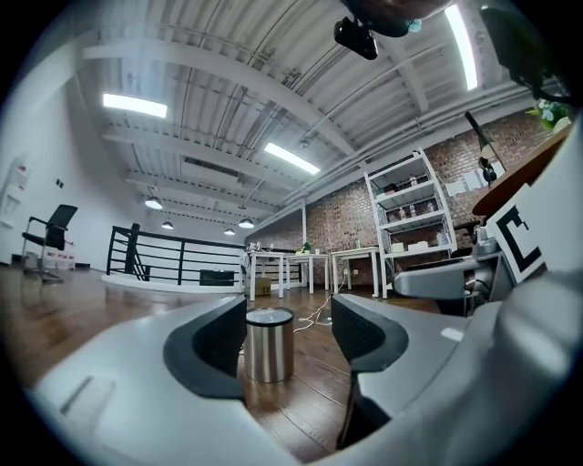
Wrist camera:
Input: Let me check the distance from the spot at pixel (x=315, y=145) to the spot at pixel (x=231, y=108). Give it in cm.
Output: About 178.5 cm apart.
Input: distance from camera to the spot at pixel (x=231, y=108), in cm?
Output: 175.1 cm from the camera.
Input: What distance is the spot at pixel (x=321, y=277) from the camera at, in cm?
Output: Somewhere near 329.5 cm.
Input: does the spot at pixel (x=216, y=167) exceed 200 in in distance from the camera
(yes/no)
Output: no
